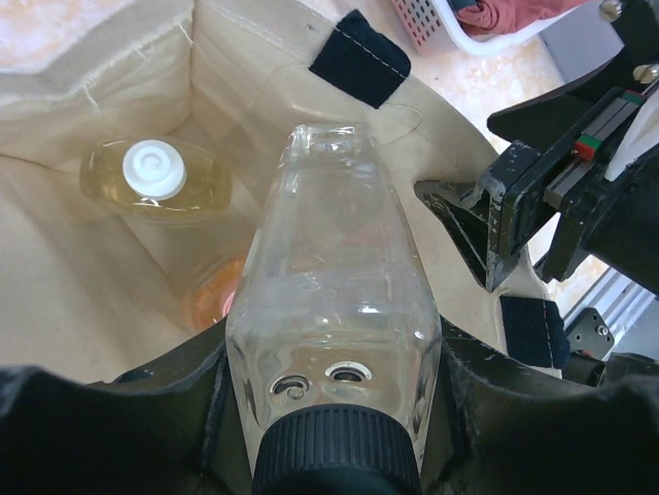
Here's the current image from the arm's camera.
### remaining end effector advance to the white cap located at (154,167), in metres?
0.079 metres.

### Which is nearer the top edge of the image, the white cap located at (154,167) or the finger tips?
The white cap located at (154,167).

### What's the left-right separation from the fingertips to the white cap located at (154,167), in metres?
0.093 metres left.

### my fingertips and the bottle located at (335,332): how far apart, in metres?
0.068 metres.

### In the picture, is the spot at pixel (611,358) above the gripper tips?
No.

